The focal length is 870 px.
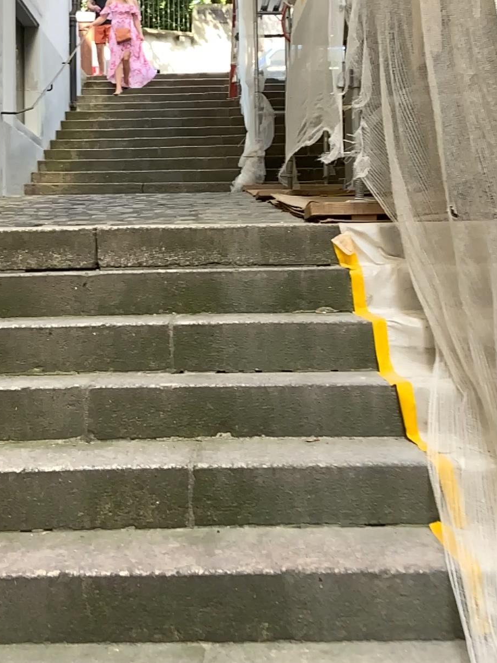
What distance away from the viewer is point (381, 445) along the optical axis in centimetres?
240

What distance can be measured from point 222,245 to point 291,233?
0.31 metres

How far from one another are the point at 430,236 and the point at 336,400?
23.1 inches

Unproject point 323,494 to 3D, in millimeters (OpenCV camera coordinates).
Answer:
(195, 418, 2291)

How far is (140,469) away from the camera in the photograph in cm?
233

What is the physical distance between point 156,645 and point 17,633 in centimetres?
32

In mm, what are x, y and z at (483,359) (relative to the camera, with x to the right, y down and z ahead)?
(594, 70, 2219)

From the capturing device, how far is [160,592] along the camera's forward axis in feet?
6.59

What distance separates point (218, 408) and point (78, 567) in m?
0.72

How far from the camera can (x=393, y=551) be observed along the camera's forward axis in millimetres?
2066

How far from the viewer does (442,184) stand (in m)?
2.47

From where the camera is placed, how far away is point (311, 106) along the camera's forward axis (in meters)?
4.50

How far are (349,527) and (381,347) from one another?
2.44 feet

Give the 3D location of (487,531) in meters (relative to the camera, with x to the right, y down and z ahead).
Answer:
(0.56, 0.46, 2.08)

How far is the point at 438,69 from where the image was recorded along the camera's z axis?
7.88 feet

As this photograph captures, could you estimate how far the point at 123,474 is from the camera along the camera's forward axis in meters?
2.32

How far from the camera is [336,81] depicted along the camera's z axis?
4029mm
